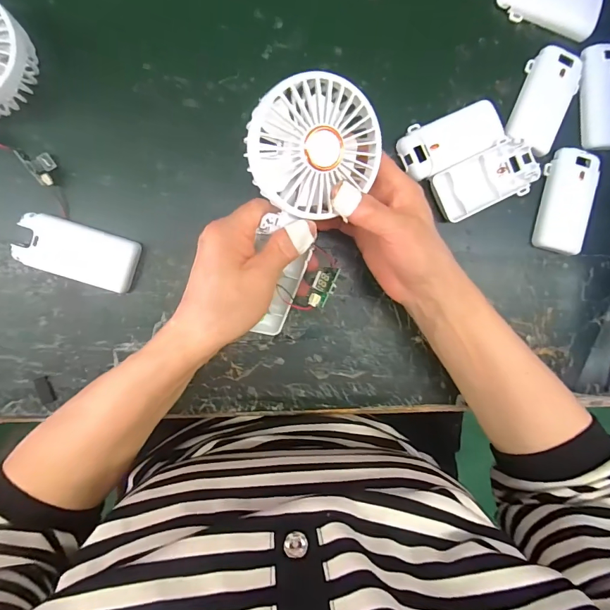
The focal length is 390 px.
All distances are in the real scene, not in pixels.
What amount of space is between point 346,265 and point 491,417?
164 mm

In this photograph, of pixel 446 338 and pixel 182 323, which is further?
pixel 446 338

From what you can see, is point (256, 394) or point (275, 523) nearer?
point (275, 523)

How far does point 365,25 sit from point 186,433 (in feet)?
1.311

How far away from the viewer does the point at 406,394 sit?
359mm

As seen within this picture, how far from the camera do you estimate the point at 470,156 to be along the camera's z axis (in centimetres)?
33.4

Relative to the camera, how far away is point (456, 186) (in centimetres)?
33.7

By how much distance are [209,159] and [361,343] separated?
20.7 centimetres

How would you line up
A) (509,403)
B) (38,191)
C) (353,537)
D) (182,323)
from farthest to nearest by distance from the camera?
(38,191), (509,403), (182,323), (353,537)

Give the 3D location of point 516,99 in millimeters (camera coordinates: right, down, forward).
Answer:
(195, -189, 350)

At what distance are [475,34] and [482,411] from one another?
1.081 ft

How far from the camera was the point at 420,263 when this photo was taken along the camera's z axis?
0.835ft

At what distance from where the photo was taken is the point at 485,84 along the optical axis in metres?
0.349

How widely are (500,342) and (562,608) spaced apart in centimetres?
14.5

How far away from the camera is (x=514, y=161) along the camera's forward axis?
0.351 metres

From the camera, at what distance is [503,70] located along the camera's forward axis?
35.1 cm

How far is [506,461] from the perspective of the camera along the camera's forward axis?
0.348m

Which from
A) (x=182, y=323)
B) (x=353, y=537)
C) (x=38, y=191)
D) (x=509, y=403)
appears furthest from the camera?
(x=38, y=191)

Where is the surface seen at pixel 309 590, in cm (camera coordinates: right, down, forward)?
(0.2, 13.2, 19.4)

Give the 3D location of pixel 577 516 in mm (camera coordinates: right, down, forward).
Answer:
(173, 133, 260)

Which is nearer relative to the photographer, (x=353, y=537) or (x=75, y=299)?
(x=353, y=537)

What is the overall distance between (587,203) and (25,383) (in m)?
0.510

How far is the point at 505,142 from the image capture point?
1.103 ft
